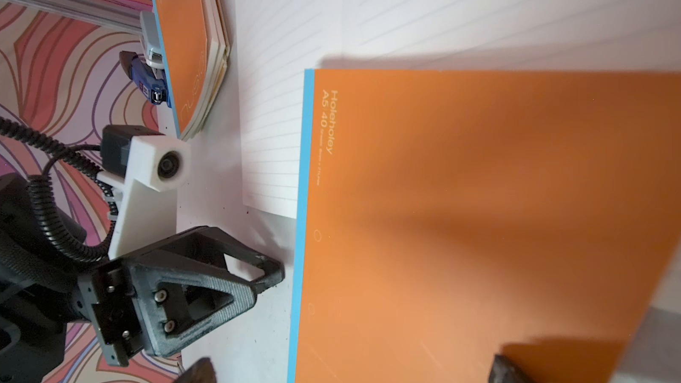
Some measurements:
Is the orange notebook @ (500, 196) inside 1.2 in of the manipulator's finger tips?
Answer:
No
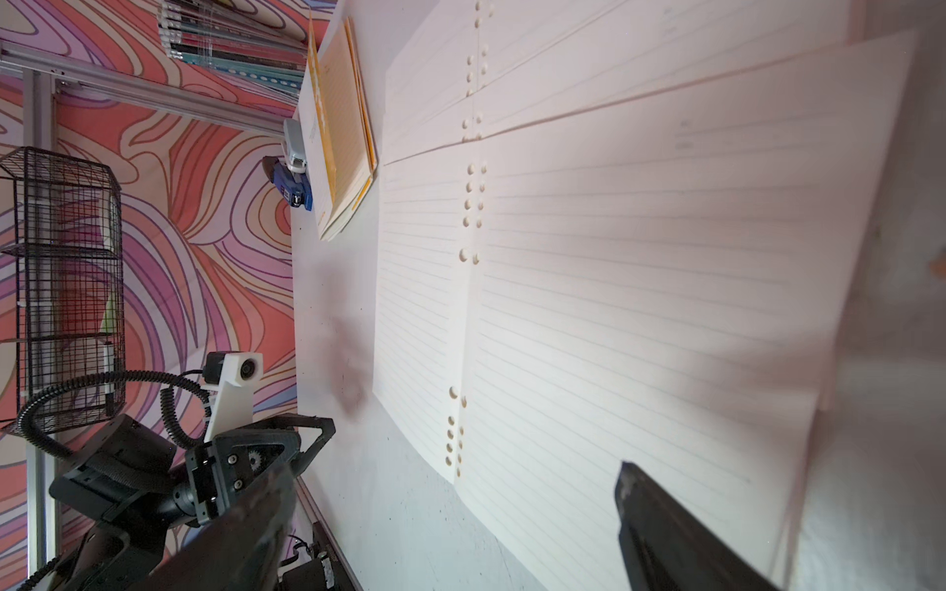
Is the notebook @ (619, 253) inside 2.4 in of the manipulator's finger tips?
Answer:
No
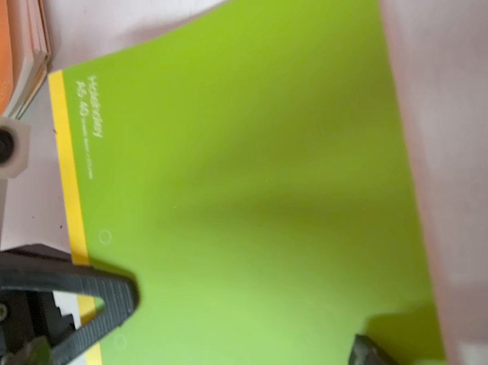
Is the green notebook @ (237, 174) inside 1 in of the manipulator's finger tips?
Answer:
No
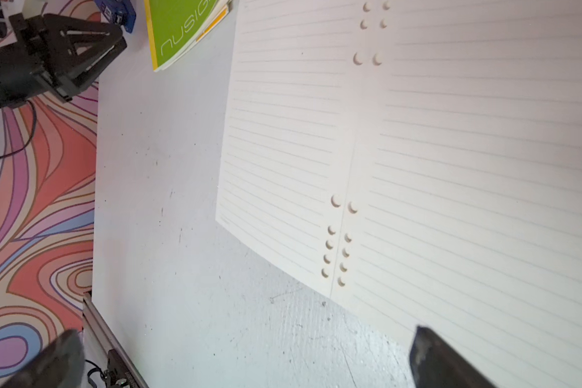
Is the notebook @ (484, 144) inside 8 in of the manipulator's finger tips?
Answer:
Yes
